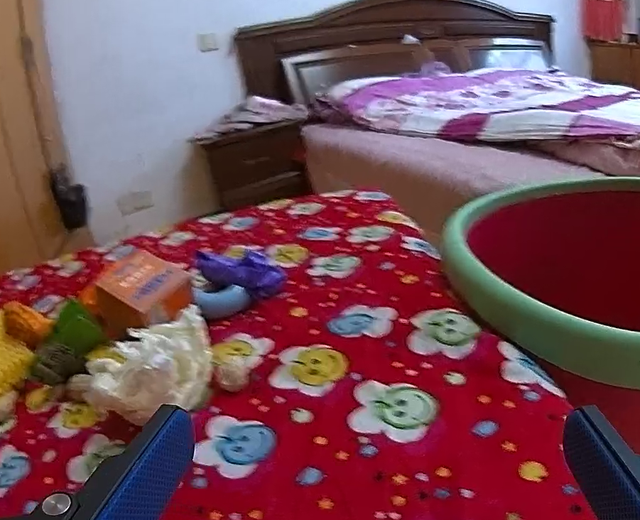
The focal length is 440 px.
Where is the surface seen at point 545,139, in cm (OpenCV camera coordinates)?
(52.2, -29.3, 90.8)

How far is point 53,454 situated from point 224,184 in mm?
1669

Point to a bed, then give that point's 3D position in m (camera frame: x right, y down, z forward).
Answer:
(570, 129), at (0.540, -0.297, 0.821)

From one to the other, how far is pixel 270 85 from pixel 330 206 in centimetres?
175.8

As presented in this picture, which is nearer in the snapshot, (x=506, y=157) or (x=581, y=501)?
(x=581, y=501)

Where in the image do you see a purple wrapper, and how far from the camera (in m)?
(243, 272), 0.297 m

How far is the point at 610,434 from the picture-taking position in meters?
0.077

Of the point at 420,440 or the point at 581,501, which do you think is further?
the point at 420,440

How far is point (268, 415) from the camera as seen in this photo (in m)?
0.199

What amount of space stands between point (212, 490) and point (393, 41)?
2376 mm

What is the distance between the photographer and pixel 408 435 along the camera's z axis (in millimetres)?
168

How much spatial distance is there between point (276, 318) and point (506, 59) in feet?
8.896

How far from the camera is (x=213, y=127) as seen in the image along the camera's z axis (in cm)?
190.2

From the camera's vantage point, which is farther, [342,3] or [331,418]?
[342,3]

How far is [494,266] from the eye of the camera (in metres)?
0.334

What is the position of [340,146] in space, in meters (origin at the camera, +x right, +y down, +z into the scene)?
(0.066, -0.398, 1.508)

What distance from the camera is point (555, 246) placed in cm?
35.2

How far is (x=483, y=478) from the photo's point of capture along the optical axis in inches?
5.42

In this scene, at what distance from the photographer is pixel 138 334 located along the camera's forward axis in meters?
0.213

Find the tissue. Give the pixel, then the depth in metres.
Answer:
[155,370], 0.182 metres
